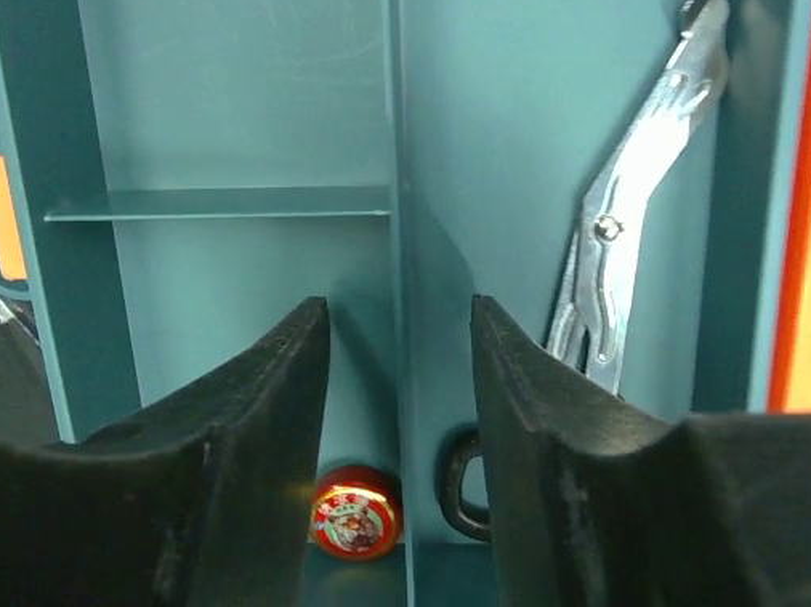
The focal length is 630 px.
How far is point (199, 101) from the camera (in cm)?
14.6
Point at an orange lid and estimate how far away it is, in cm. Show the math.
Pixel: (358, 502)
Edge pixels: (357, 466), (357, 559)
Span in the image = 559 - 466 = 93 px
Actual span ≈ 2.5 cm
Distance = focal length · actual span / span in the image = 630 · 2.5 / 93 = 16.9 cm
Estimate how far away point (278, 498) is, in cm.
9.2
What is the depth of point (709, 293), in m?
0.150
